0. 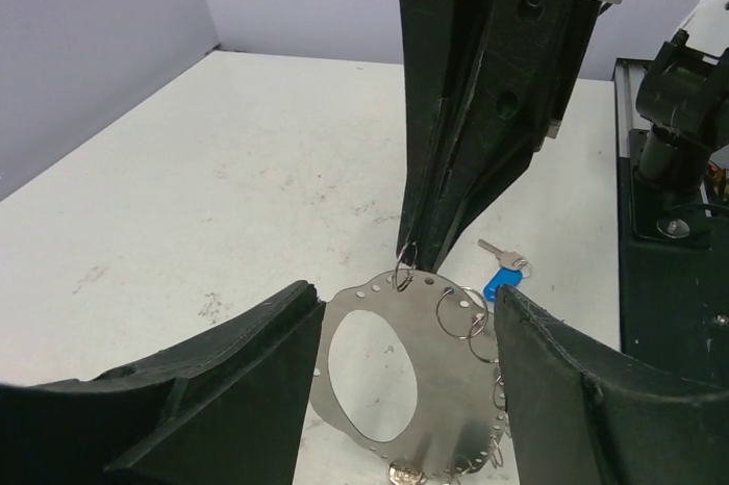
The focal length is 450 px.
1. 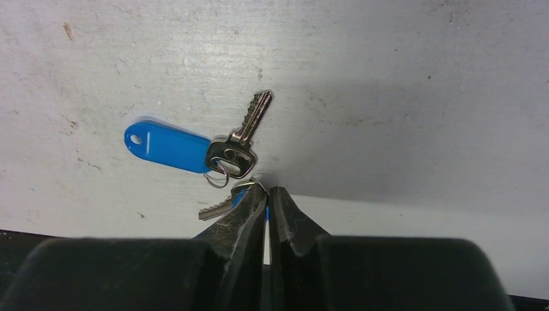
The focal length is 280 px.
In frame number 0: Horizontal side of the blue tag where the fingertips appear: left
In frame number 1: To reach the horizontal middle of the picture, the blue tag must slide right.
